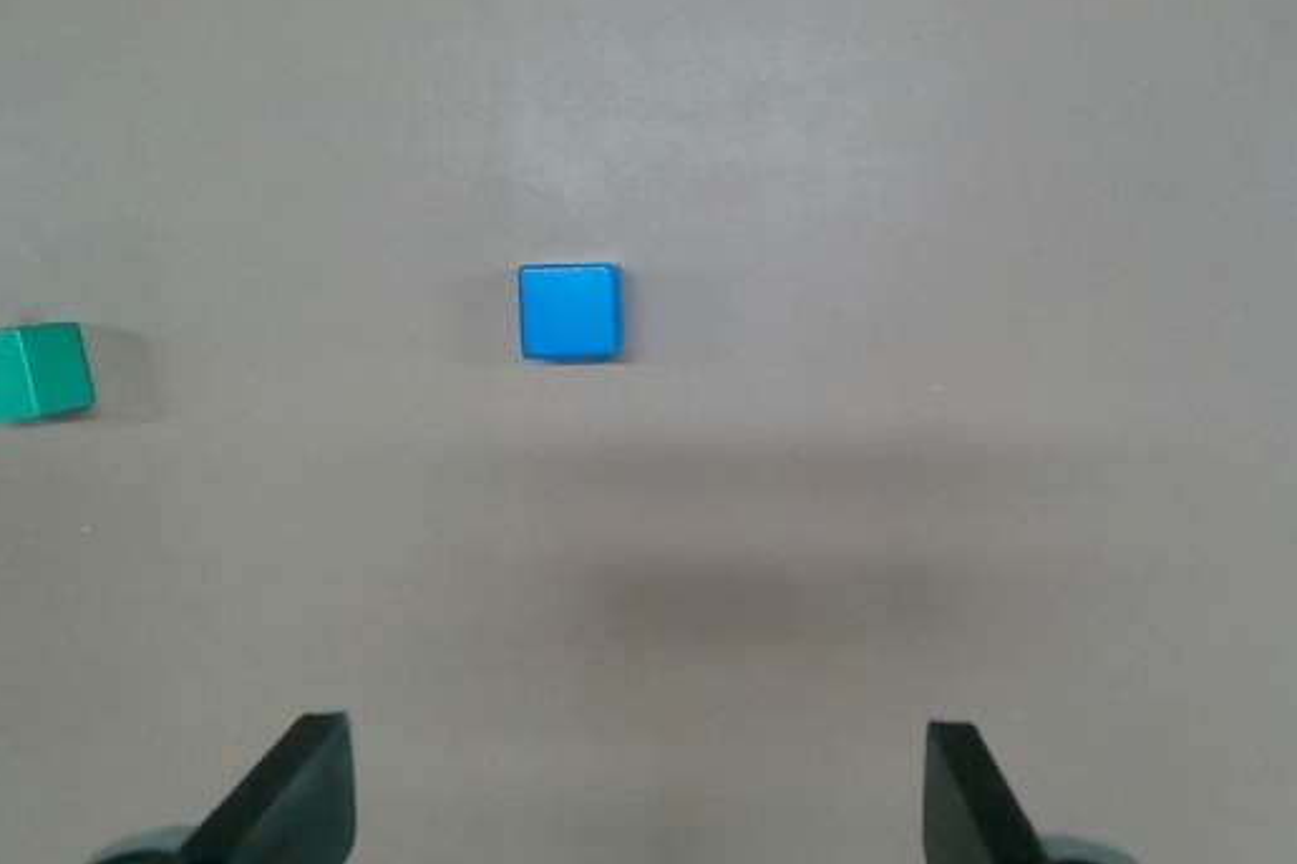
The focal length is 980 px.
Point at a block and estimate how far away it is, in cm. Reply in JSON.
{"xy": [26, 371], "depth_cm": 52.3}
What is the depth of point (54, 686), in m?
0.596
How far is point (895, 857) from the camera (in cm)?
60.6
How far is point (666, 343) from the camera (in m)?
0.567
